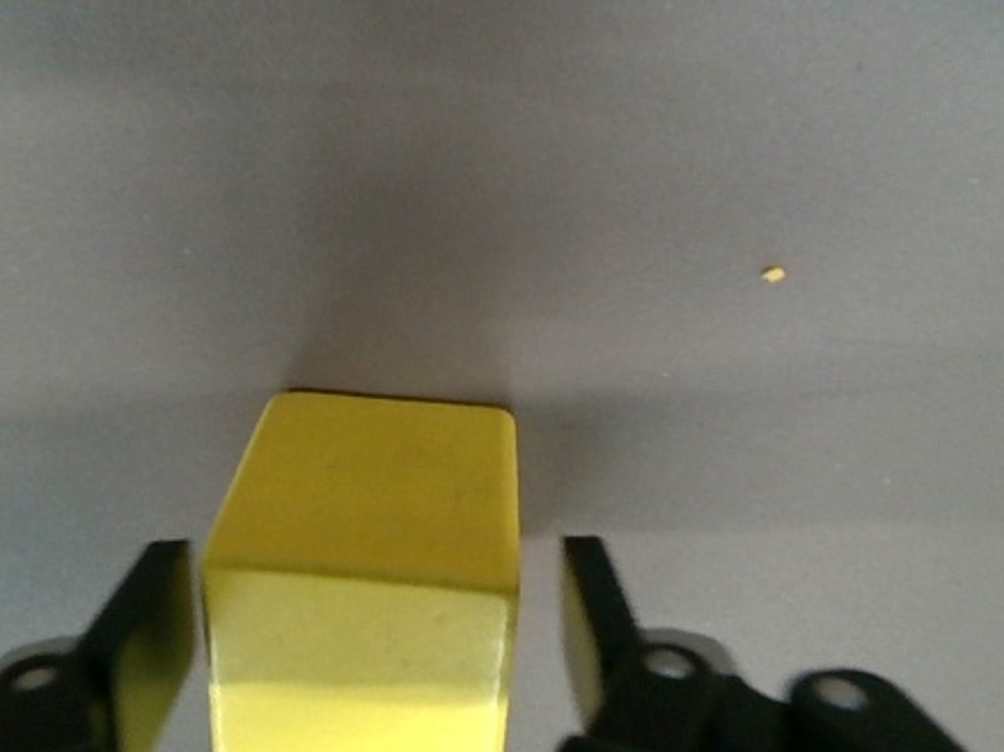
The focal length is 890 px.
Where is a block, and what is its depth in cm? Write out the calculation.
Pixel: (361, 615)
Endpoints: (203, 580), (516, 605)
Apparent size = √((516 − 203)² + (605 − 580)²) = 314 px
True size ≈ 4.8 cm
Distance from the camera = focal length × true size / apparent size = 890 × 4.8 / 314 = 13.6 cm
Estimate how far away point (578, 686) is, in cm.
13.8
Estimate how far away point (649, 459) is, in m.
0.176
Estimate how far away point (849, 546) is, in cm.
18.1
